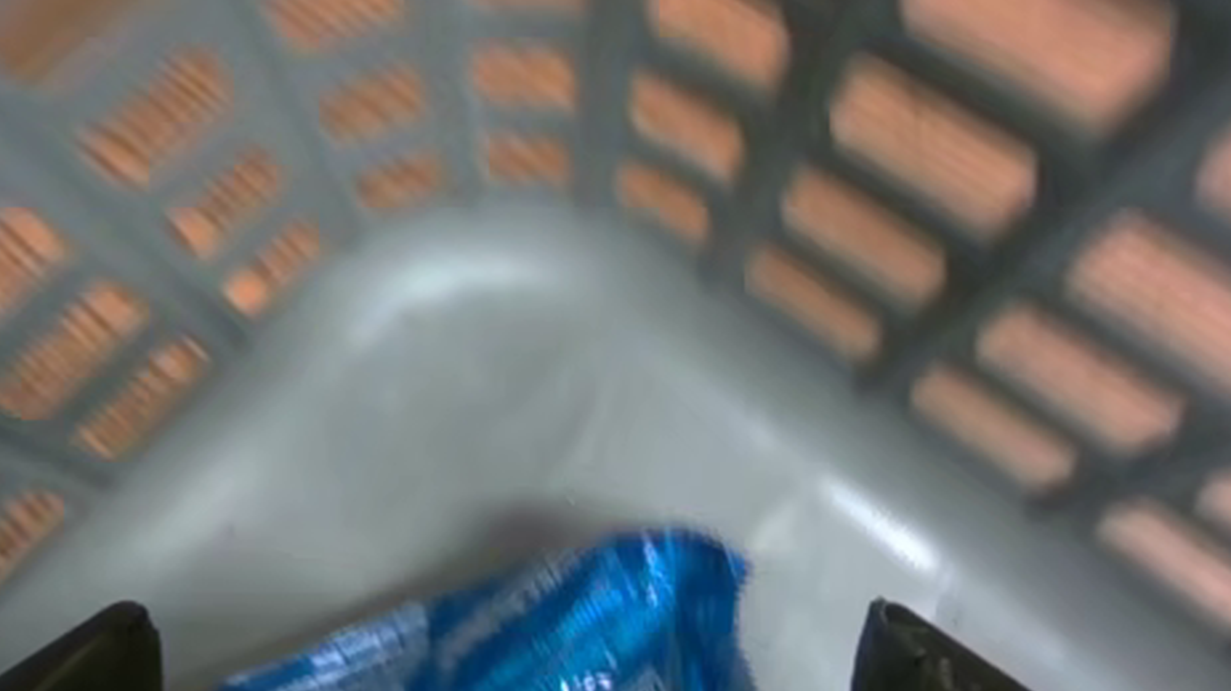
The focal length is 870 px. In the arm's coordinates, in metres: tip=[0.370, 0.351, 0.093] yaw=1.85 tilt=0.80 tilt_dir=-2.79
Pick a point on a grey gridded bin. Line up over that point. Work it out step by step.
Grey gridded bin: at (49, 102)
Going straight down, the gripper lands at: (500, 653)
Gap right in the picture ≈ -0.056 m
Gap up in the picture ≈ 0.066 m
Picture right, in the arm's axes = (cos(yaw), sin(yaw)) = (cos(1.85), sin(1.85)) = (-0.276, 0.961)
Picture up, in the arm's axes = (-sin(yaw), cos(yaw)) = (-0.961, -0.276)
Move = gap right × picture right + gap up × picture up = -0.056 × (-0.276, 0.961) + 0.066 × (-0.961, -0.276) = (-0.048, -0.072) m
Target = tip + move = (0.370, 0.351) + (-0.048, -0.072) = (0.322, 0.279) m
Distance to move = √((-0.048)² + (-0.072)²) = 0.087 m
Already lined up (within 0.02 m)? 0.087 ≥ 0.02, so no
